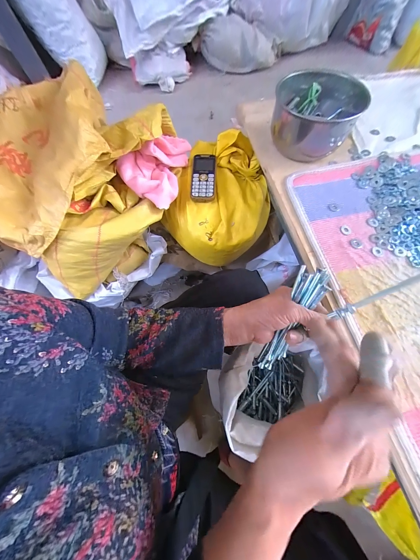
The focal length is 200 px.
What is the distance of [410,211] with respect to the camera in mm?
356

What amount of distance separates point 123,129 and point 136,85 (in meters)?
1.52

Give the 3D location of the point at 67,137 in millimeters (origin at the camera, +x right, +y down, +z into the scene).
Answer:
(-231, -231, 320)

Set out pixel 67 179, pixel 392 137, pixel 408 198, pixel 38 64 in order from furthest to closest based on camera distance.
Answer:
pixel 38 64, pixel 392 137, pixel 408 198, pixel 67 179

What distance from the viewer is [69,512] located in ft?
0.48

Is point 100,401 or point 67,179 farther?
point 67,179

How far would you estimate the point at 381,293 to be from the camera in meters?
0.24

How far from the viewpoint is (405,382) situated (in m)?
0.26

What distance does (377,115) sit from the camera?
487 mm

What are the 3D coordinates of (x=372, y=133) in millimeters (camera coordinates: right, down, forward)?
(386, -349, 470)

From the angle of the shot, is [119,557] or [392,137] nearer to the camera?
[119,557]

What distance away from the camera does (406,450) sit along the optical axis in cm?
24.2

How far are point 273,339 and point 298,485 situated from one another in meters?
0.17

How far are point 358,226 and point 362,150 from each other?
22.5 centimetres

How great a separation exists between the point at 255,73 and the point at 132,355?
2622 mm

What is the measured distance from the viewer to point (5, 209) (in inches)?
14.75

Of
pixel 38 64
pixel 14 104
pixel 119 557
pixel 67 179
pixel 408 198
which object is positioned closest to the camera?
pixel 119 557

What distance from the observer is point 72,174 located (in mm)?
336

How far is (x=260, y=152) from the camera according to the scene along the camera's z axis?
453 mm

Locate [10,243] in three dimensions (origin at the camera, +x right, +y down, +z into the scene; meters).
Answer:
(-0.397, -0.074, 0.393)

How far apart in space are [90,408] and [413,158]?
2.343ft

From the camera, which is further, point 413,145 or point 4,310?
point 413,145

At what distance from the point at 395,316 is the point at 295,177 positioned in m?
0.31
